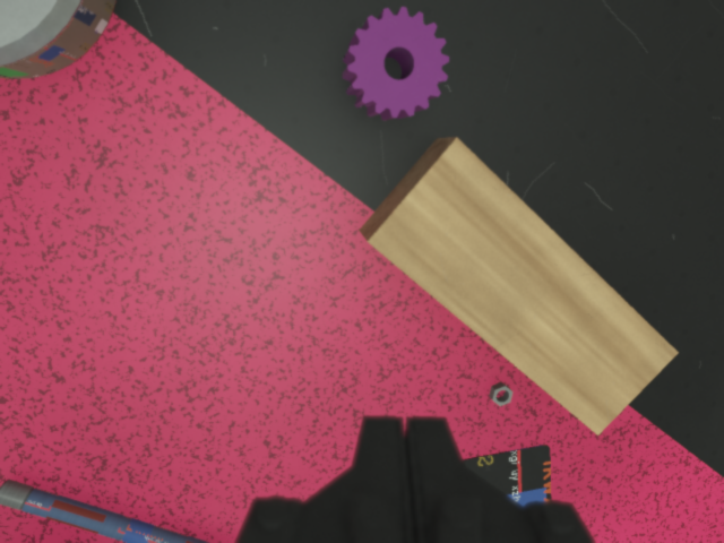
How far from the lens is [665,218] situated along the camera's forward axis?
0.242 meters

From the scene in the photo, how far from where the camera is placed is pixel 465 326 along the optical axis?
0.242 metres

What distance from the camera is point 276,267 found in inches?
8.77

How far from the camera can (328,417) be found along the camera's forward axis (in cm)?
24.4

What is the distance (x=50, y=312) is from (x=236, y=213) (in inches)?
3.58

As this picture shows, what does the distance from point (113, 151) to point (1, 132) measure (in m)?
0.041

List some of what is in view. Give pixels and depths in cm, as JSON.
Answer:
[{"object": "pen", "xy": [86, 516], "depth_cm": 23.1}, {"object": "block", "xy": [516, 283], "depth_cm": 20.9}, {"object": "gear", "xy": [410, 55], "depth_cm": 18.9}, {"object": "nut", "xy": [502, 398], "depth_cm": 25.2}]

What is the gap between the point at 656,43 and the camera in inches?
8.69

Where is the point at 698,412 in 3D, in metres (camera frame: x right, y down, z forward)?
(0.184, 0.077, 0.273)

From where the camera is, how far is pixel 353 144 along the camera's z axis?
0.214 m

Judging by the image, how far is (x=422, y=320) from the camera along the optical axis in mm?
238

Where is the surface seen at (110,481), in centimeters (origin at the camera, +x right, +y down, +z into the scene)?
(-12.0, 10.0, 23.7)

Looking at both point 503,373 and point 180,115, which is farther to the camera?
point 503,373

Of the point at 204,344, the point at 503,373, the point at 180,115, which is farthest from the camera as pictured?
the point at 503,373

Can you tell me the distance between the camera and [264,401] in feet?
0.780

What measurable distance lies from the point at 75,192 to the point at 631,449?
11.92 inches

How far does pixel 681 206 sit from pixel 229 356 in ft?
0.746
